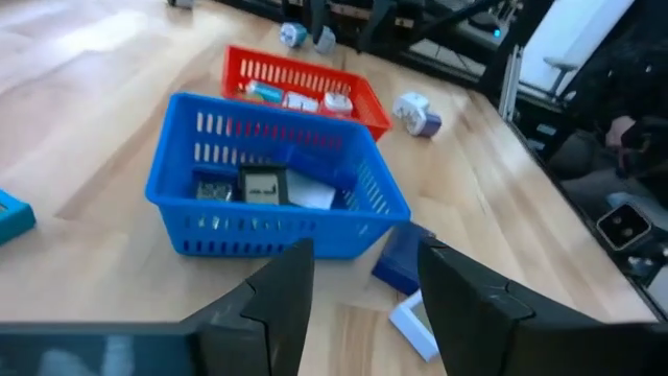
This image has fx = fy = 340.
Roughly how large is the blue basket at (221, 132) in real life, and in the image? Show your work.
True size: about 15.3 cm
Edges: (152, 168), (409, 211)
Apparent size = sqrt((409 - 152)^2 + (211 - 168)^2) = 261 px
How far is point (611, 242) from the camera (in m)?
0.372
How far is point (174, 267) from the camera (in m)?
0.202
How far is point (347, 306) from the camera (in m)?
0.220
